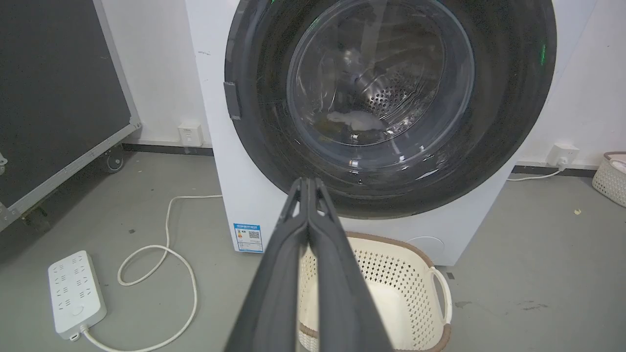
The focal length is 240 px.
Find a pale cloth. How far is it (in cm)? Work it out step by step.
Location: (354, 119)
Opposite edges: (328, 120), (380, 120)
Size in pixels = 380 − 328 = 52 px
True size ≈ 10.1 cm
Depth = focal length × true size ÷ size in pixels = 240 × 10.1 ÷ 52 = 46.6 cm
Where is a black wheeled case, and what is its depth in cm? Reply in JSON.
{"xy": [54, 98], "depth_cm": 70.0}
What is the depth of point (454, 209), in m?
0.54
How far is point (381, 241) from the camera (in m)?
0.58
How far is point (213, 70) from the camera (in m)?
0.40
